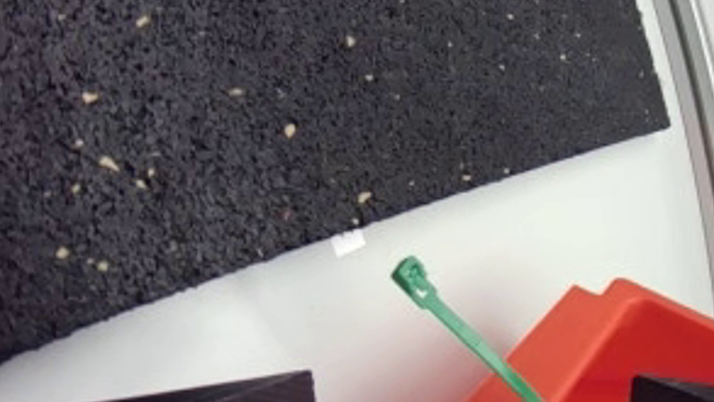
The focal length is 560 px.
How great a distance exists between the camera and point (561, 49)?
30.1cm

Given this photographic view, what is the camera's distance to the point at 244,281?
186 mm

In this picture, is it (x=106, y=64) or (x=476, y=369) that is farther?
(x=476, y=369)

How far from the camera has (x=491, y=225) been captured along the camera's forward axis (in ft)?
0.865

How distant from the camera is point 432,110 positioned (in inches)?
9.12

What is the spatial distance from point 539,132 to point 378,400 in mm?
159

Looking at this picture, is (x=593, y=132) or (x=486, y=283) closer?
(x=486, y=283)

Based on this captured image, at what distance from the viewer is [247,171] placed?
0.587 ft

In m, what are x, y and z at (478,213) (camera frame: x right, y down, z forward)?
(0.058, 0.006, 0.259)

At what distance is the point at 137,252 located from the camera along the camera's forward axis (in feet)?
0.505

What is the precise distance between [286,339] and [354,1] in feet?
0.433

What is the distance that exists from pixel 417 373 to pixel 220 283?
96mm

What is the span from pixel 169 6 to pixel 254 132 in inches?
2.05

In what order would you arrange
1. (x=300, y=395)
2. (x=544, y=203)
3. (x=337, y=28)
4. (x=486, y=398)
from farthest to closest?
(x=544, y=203), (x=337, y=28), (x=486, y=398), (x=300, y=395)

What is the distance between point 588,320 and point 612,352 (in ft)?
0.150

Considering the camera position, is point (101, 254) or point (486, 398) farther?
point (486, 398)

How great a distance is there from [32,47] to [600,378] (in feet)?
0.885

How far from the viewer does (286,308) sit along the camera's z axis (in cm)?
19.4

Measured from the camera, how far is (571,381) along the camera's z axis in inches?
6.90

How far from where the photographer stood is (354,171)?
0.204m

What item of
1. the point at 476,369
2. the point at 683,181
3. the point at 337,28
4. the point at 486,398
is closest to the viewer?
the point at 486,398

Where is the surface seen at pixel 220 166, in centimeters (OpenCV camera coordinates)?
(-4.4, -1.1, 17.3)

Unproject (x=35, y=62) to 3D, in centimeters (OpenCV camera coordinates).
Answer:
(-9.6, -4.1, 14.0)
